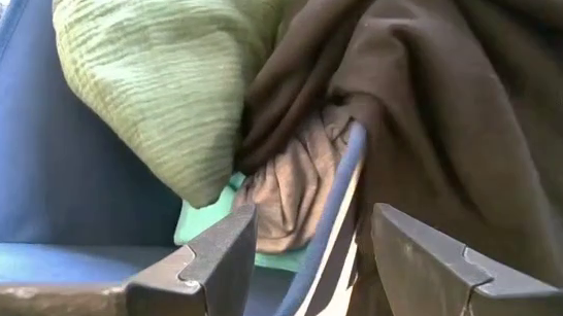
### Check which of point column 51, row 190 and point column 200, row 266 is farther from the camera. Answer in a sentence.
It would be point column 51, row 190.

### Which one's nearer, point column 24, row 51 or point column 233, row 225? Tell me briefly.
Point column 233, row 225, I think.

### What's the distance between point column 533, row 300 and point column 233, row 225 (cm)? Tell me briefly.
Somewhere around 6.2cm.

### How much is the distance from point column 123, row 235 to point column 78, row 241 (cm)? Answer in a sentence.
The distance is about 3.5cm.

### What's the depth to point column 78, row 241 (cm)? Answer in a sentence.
The camera is 27.8cm from point column 78, row 241.

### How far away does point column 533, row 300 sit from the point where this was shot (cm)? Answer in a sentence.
It's roughly 4.4cm from the lens.

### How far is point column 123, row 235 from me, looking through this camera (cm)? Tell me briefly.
30.1cm from the camera.

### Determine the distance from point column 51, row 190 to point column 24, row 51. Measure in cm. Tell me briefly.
About 11.0cm.

